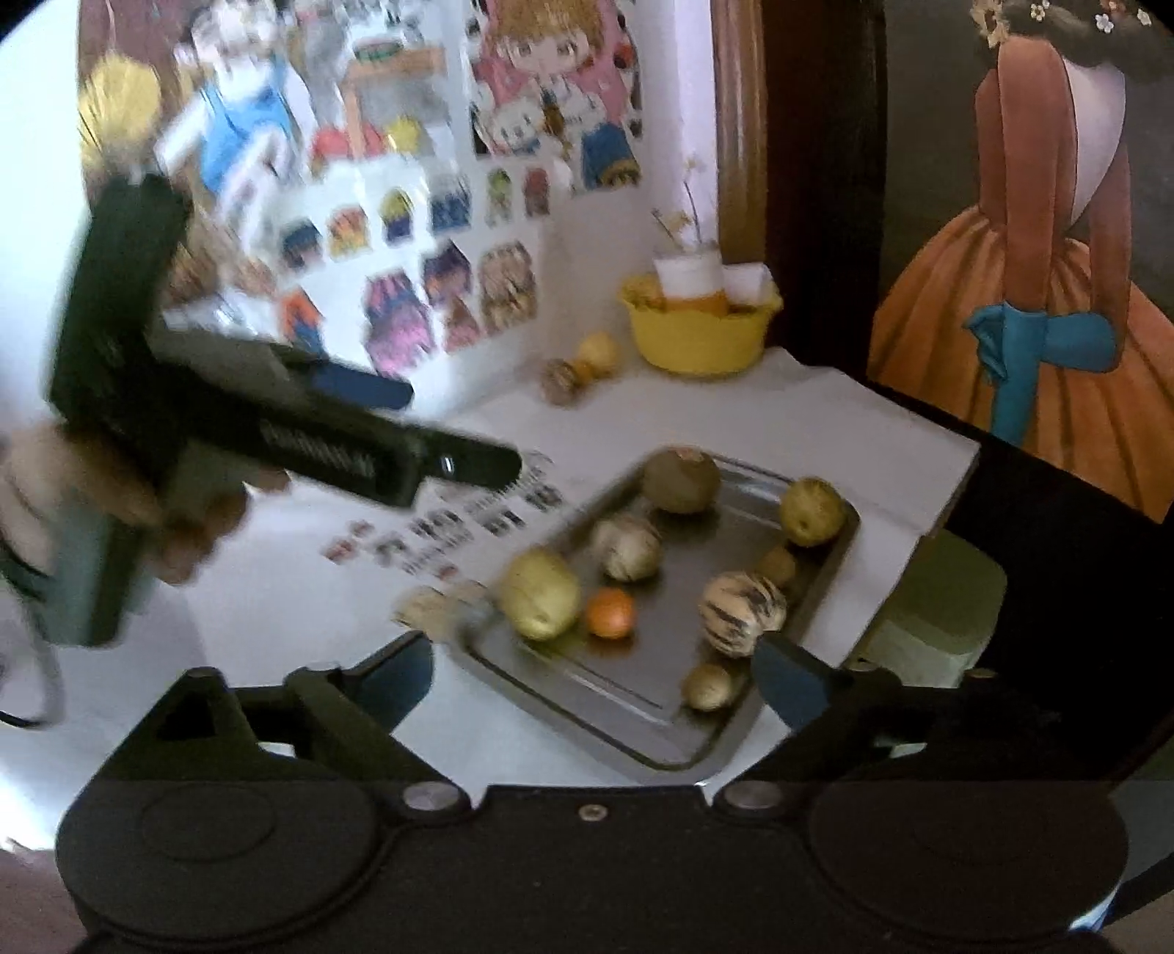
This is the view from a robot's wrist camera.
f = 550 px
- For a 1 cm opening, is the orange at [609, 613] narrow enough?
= No.
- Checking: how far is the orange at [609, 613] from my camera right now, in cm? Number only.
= 33.9
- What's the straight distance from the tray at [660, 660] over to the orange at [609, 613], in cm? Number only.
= 4.5
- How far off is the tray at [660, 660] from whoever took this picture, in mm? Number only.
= 335
